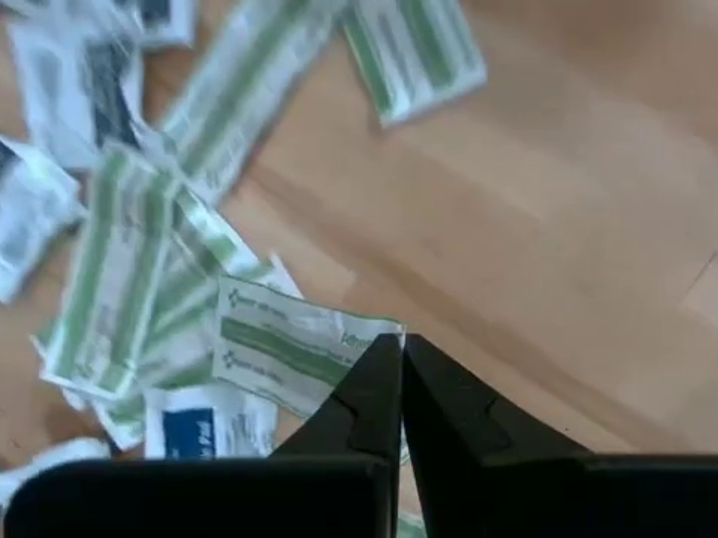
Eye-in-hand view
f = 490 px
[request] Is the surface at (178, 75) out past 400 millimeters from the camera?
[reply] nope
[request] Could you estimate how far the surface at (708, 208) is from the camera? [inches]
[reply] The surface at (708, 208) sits about 5.5 inches away.
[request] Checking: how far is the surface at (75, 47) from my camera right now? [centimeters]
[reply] 16.2 centimeters.
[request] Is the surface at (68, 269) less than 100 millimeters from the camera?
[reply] nope
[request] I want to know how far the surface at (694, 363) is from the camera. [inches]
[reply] Roughly 5.6 inches.
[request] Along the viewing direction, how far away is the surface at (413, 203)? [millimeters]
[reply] The depth is 152 millimeters.
